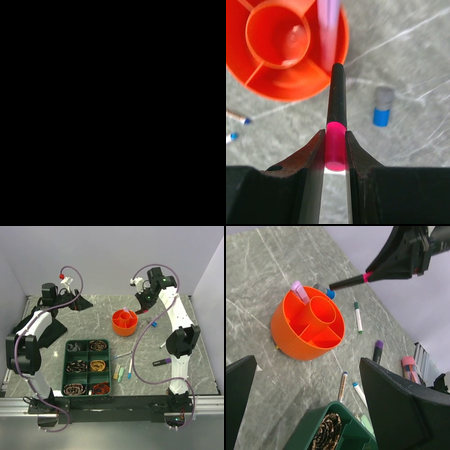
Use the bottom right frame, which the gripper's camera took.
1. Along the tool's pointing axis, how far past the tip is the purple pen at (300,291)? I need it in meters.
0.223m
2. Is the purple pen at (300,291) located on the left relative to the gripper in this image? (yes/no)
yes
